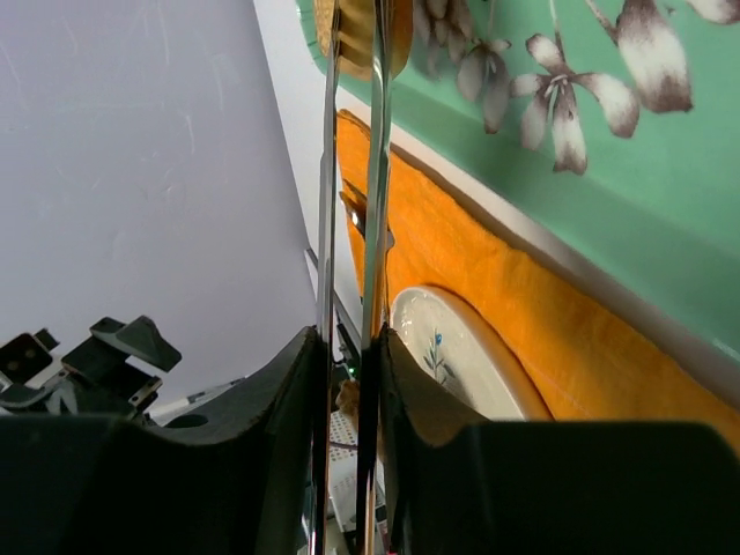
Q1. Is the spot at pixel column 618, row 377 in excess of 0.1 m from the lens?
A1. Yes.

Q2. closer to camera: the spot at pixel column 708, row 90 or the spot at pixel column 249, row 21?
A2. spot at pixel column 708, row 90

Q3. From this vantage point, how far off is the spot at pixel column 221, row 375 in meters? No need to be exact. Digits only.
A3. 1.00

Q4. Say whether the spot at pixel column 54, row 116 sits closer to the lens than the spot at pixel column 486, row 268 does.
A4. No.

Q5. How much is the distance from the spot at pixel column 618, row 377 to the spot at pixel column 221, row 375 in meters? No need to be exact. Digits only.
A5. 0.97

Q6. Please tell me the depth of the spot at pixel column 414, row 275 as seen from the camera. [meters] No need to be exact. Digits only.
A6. 0.31

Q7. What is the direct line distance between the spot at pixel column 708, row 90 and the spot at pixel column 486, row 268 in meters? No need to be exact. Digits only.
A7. 0.11

